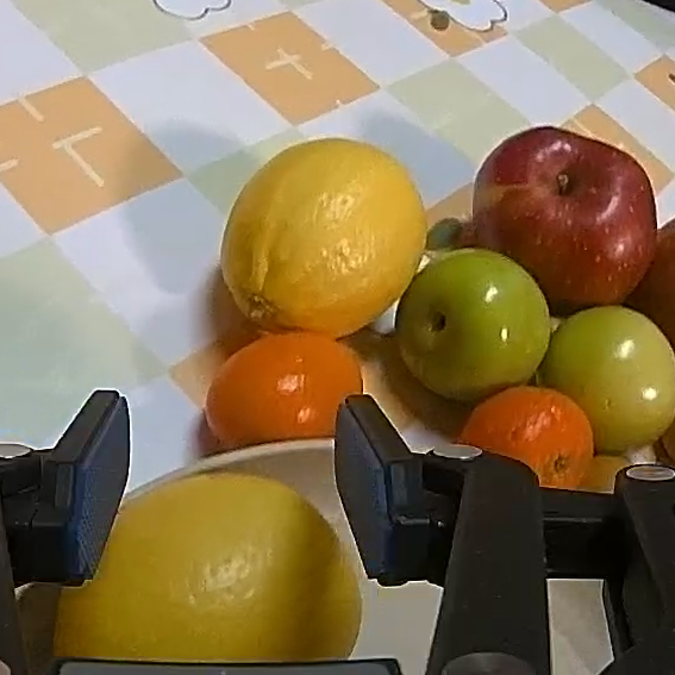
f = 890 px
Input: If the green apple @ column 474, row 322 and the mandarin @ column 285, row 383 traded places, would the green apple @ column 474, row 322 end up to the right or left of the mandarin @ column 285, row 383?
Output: Left
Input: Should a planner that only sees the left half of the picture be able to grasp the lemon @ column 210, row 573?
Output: Yes
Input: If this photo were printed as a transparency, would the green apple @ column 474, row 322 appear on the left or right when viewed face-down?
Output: Left
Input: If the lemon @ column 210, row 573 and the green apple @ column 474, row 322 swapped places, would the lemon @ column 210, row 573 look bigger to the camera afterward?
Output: No
